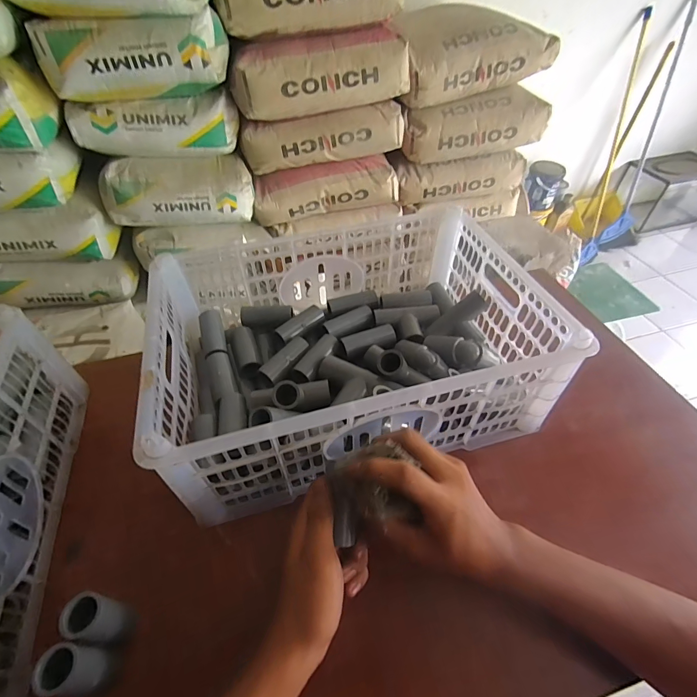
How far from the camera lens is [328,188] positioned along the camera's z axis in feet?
3.304

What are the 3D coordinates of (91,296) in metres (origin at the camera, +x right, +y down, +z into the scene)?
(-0.685, -0.137, 0.986)

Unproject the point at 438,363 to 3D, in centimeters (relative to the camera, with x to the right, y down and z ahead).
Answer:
(10.2, 1.8, 43.3)

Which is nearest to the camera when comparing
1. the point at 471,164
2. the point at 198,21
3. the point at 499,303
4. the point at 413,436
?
the point at 413,436

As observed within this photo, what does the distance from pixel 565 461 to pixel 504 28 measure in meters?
1.070

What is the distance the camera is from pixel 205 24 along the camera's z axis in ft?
2.448

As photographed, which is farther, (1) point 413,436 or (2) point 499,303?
(2) point 499,303

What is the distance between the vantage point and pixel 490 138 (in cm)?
106.0

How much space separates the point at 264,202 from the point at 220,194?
0.116 meters

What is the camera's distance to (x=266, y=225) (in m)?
1.040

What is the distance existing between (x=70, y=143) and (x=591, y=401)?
113.2cm

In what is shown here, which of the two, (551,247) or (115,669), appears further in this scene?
(551,247)

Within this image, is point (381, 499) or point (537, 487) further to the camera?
point (537, 487)

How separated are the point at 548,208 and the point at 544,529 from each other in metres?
1.923

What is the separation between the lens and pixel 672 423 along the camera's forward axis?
18.23 inches

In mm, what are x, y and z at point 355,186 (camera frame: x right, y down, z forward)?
(18, -432, 1016)

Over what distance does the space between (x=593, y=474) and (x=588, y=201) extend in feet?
6.849

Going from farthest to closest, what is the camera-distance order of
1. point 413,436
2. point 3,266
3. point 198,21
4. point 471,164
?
point 471,164 > point 3,266 > point 198,21 > point 413,436

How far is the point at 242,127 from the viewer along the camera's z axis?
0.922 meters

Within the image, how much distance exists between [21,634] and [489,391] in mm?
458

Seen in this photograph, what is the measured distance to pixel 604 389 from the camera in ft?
1.623

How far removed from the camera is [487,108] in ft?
3.412

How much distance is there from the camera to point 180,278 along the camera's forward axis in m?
0.459
